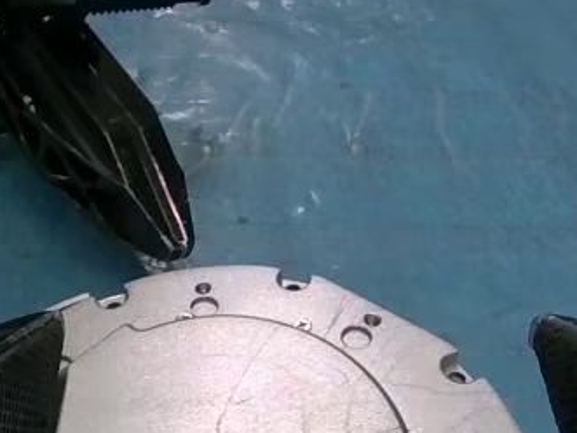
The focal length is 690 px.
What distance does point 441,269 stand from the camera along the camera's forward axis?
0.186 m

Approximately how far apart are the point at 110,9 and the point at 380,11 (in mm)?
143

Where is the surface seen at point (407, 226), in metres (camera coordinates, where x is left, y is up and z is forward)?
(-0.033, -0.003, 0.198)

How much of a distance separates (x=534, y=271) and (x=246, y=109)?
0.104m

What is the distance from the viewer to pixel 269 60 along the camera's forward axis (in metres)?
0.259

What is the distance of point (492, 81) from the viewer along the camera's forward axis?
264 mm

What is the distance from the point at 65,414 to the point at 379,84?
0.628 ft

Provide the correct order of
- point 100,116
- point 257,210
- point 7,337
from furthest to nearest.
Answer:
point 257,210 → point 100,116 → point 7,337

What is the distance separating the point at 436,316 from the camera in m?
0.173

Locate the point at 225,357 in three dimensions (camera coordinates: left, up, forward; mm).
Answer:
(9, -20, 95)

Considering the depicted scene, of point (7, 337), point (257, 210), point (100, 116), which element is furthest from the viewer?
point (257, 210)

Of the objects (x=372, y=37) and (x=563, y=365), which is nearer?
(x=563, y=365)

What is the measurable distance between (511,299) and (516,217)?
0.111 ft

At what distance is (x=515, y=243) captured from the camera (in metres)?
0.198

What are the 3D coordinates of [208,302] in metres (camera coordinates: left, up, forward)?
(0.012, -0.013, 0.105)

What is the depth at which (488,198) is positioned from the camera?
8.33 inches

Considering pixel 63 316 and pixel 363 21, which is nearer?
pixel 63 316

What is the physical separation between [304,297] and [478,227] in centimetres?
11.0

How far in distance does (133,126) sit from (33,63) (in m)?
0.030

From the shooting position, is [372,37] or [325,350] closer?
[325,350]

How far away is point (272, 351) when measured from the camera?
9.5cm

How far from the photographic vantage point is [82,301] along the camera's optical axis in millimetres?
106

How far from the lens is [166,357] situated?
9.5cm
